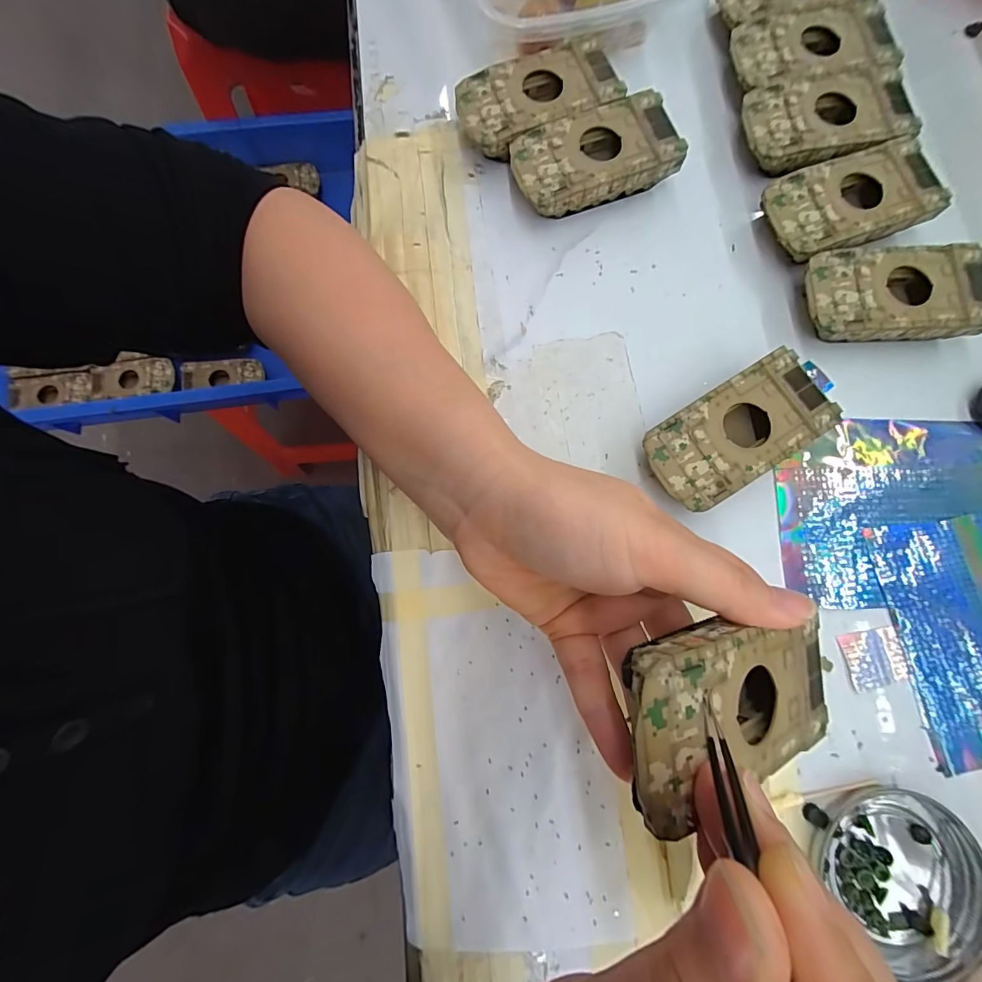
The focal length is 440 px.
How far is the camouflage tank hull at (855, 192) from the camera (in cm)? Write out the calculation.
Opposite edges: (770, 227), (936, 175)
True size ≈ 10.5 cm
Size in pixels = √((936 − 770)² + (227 − 175)²) = 174 px
Distance from the camera = focal length × true size ÷ size in pixels = 440 × 10.5 ÷ 174 = 26.6 cm
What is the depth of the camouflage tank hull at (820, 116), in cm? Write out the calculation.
Opposite edges: (744, 138), (905, 90)
True size ≈ 10.5 cm
Size in pixels = √((905 − 744)² + (138 − 90)²) = 168 px
Distance from the camera = focal length × true size ÷ size in pixels = 440 × 10.5 ÷ 168 = 27.5 cm
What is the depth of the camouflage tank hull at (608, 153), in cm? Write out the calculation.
Opposite edges: (517, 185), (675, 129)
True size ≈ 10.3 cm
Size in pixels = √((675 − 517)² + (185 − 129)²) = 168 px
Distance from the camera = focal length × true size ÷ size in pixels = 440 × 10.3 ÷ 168 = 27.0 cm
